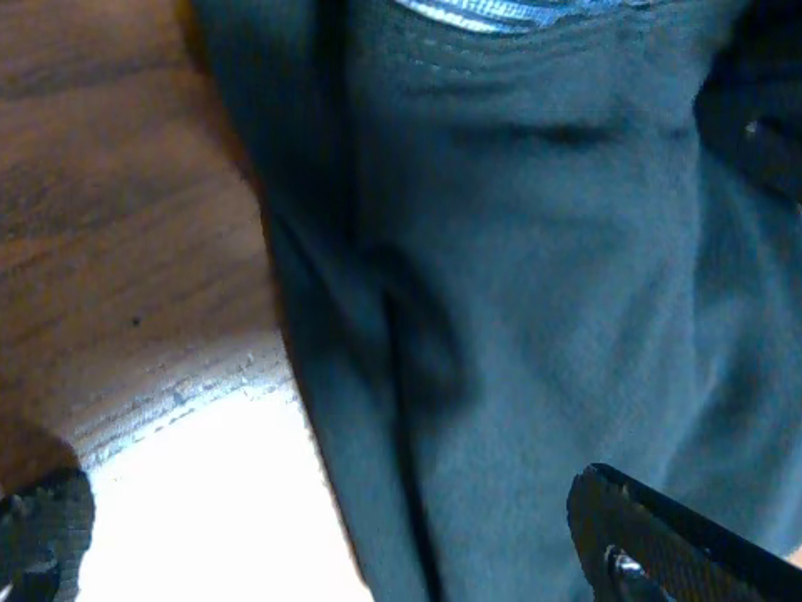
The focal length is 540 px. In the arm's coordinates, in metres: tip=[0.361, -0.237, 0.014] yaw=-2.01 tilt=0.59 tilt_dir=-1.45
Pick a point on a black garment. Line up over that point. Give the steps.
Black garment: at (568, 303)
Going straight down, the gripper lands at: (274, 444)
Error right in the image ≈ 0.082 m
Error up in the image ≈ 0.026 m
Image right, in the arm's axes = (cos(yaw), sin(yaw)) = (cos(-2.01), sin(-2.01)) = (-0.425, -0.905)
Image up, in the arm's axes = (-sin(yaw), cos(yaw)) = (0.905, -0.425)
Move = error right * image right + error up * image up = 0.082 * (-0.425, -0.905) + 0.026 * (0.905, -0.425) = (-0.011, -0.085) m
Target = tip + move = (0.361, -0.237) + (-0.011, -0.085) = (0.350, -0.322) m
Distance to move = sqrt((-0.011)^2 + (-0.085)^2) = 0.086 m
Lined up to begin with (within 0.02 m)? 0.086 >= 0.02, so no
